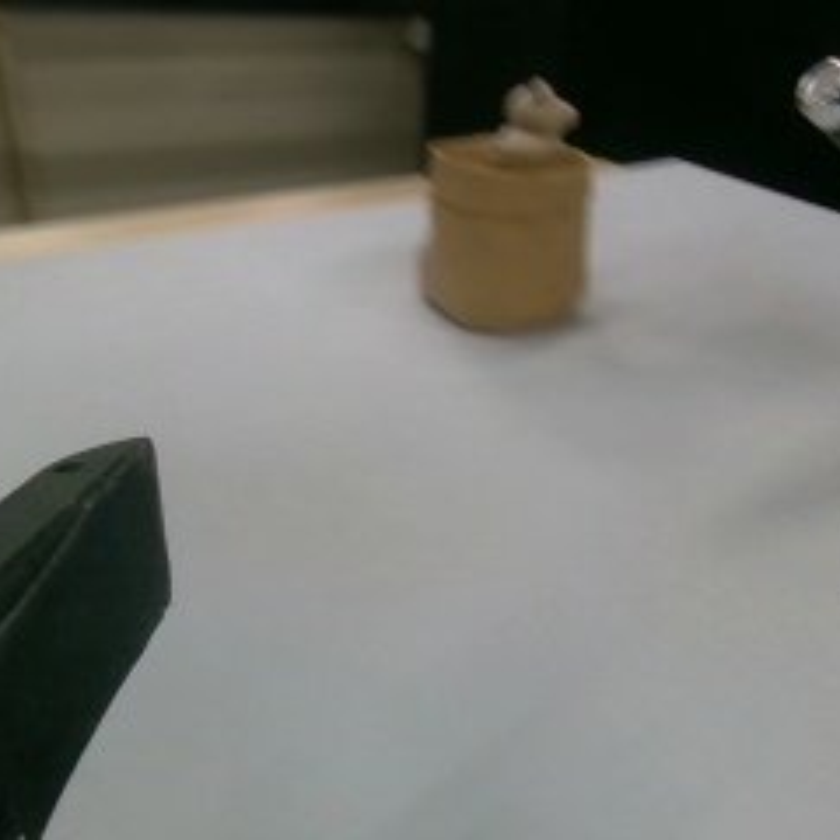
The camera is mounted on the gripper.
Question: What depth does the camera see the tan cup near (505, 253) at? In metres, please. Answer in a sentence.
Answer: In camera coordinates, the tan cup near (505, 253) has a depth of 0.343 metres.

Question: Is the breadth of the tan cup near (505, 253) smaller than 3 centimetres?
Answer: No

